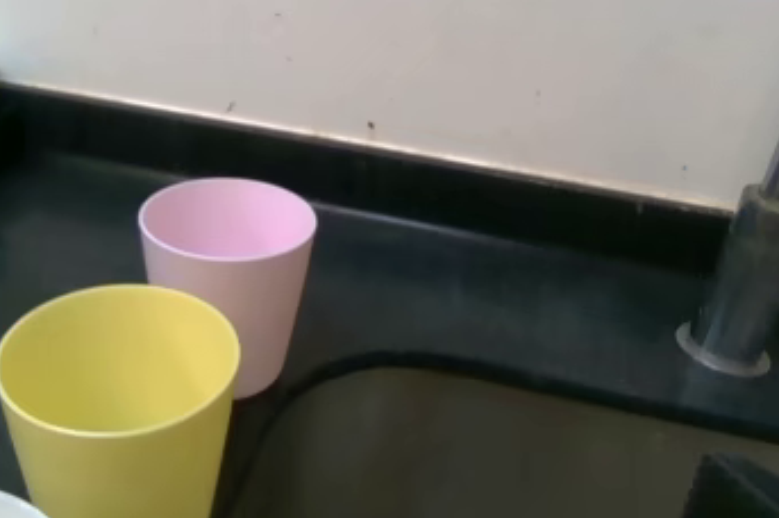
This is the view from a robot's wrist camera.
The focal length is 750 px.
Direction to move the gripper sideways, toward the pink cup at 225,228: left.
If the yellow cup at 114,366 were picked up and set down at the faucet, it would have traveled across the image to the right.
In image terms, the vertical direction the yellow cup at 114,366 must move to reach the faucet is up.
